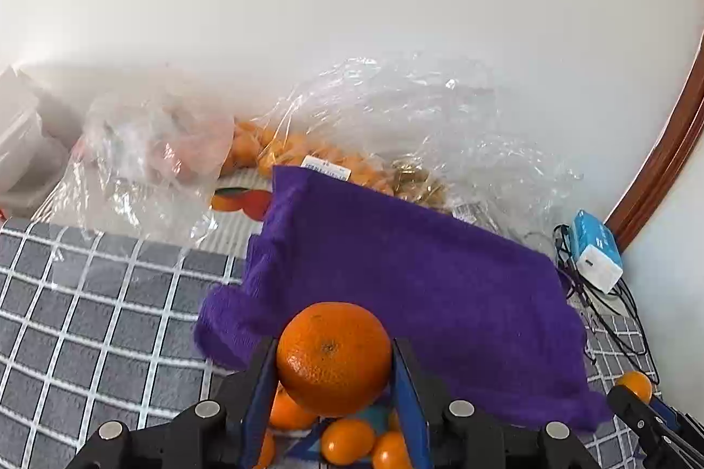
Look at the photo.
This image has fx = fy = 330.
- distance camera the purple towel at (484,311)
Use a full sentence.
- The camera's distance to the purple towel at (484,311) comes out to 31.6 cm.
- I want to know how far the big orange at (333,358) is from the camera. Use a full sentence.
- The range from the camera to the big orange at (333,358) is 10.0 cm.
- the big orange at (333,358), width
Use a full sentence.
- The real-world width of the big orange at (333,358) is close to 3.8 cm.
